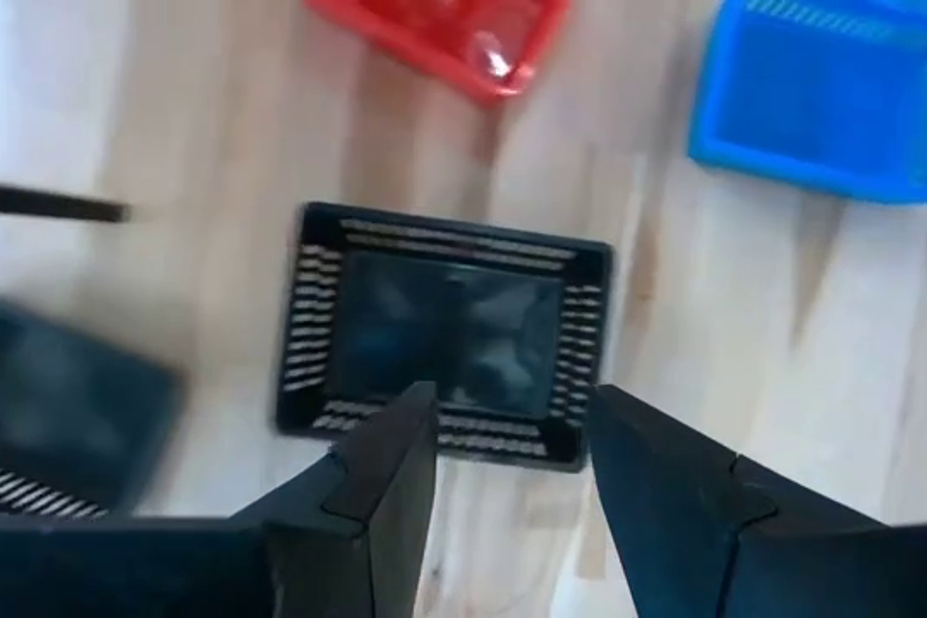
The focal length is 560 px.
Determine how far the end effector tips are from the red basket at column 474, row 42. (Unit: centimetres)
28.1
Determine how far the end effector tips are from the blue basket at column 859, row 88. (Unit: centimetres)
35.3
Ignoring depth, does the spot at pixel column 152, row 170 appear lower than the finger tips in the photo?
no
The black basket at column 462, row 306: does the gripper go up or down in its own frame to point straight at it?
down
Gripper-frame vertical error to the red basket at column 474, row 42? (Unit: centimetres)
up 9.5
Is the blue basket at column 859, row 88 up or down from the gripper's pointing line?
up
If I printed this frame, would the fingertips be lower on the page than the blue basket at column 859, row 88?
yes
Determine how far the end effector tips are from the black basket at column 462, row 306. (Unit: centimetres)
21.7
